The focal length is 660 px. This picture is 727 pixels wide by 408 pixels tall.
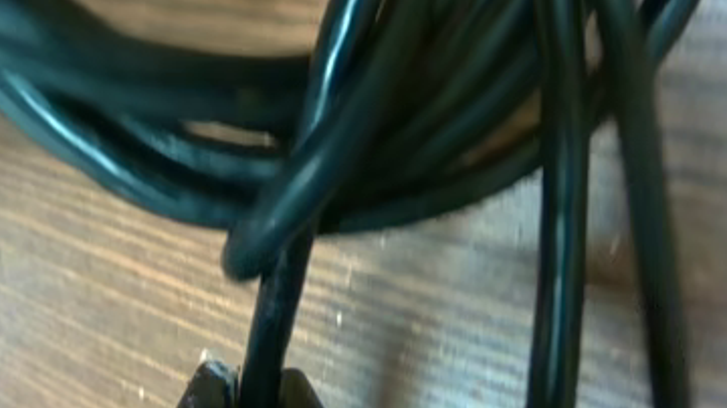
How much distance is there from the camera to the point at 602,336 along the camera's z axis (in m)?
0.124

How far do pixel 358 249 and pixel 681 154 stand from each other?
6.1 centimetres

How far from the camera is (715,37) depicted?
112 millimetres

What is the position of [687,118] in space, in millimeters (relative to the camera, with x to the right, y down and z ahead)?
(52, -14, 115)

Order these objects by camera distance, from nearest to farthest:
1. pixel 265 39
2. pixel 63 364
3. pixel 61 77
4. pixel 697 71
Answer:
pixel 61 77, pixel 697 71, pixel 265 39, pixel 63 364

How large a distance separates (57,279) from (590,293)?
13.6cm

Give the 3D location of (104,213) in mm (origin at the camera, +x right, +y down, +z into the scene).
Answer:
(-69, 3, 166)

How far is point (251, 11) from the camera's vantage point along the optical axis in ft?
0.467

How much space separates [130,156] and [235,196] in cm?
1.4

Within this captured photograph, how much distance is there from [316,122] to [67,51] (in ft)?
0.094

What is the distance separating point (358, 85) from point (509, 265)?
65mm

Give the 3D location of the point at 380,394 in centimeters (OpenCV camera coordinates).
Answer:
(0.3, 4.0, 14.2)

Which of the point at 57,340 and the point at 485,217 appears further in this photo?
the point at 57,340

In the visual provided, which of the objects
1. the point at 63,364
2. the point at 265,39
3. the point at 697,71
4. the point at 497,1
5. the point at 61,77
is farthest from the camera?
the point at 63,364

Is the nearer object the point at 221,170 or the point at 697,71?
the point at 221,170

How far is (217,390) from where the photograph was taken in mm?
81

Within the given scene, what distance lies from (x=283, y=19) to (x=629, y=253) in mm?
81

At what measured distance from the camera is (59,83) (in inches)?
2.57

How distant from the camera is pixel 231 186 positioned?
0.083 meters

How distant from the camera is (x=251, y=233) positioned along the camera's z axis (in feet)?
0.262

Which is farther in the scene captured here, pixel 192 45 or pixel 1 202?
pixel 1 202

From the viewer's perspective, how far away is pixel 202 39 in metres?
0.148

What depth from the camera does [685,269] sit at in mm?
118
